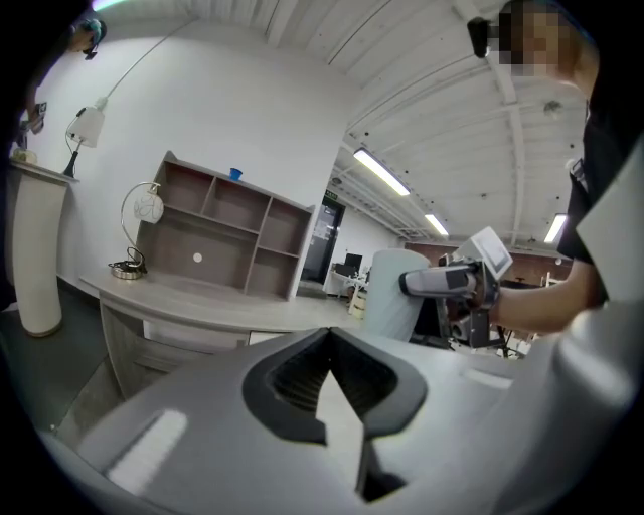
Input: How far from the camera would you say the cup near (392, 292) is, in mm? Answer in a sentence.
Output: In this image, the depth of the cup near (392, 292) is roughly 163 mm.
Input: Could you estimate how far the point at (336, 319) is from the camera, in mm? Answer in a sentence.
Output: From the viewpoint of this photo, the point at (336, 319) is 2793 mm away.
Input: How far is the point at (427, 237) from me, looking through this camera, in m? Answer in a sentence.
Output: The estimated depth of the point at (427, 237) from the camera is 4.691 m.
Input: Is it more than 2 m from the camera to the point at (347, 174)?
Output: Yes
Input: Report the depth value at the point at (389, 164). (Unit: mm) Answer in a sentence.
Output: In camera coordinates, the point at (389, 164) has a depth of 2239 mm.
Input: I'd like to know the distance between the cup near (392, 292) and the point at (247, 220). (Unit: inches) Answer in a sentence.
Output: A straight line from the cup near (392, 292) to the point at (247, 220) would be 34.9 in long.
